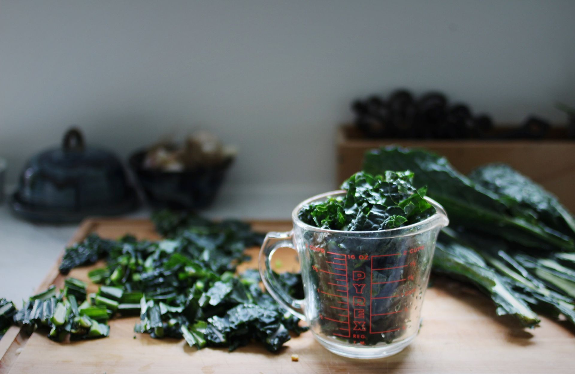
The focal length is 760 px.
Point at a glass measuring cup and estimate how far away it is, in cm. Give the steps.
Pixel: (357, 281)
Opposite edges: (260, 273), (426, 288)
Size in pixels = √((426 - 260)² + (288 - 273)²) = 167 px
Real size ≈ 14.1 cm
Depth = focal length · real size / size in pixels = 760 · 14.1 / 167 = 64.2 cm
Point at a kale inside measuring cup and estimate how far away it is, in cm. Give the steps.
Pixel: (369, 257)
Opposite edges: (366, 345), (374, 176)
Size in pixels = √((374 - 366)² + (345 - 176)²) = 169 px
Real size ≈ 14.3 cm
Depth = focal length · real size / size in pixels = 760 · 14.3 / 169 = 64.3 cm
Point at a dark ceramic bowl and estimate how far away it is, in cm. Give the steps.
Pixel: (179, 184)
Opposite edges: (137, 179), (219, 188)
Size in pixels = √((219 - 137)² + (188 - 179)²) = 82 px
Real size ≈ 10.6 cm
Depth = focal length · real size / size in pixels = 760 · 10.6 / 82 = 98.2 cm
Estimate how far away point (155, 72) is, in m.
1.035
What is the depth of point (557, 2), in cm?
99.4
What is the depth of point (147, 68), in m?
1.033
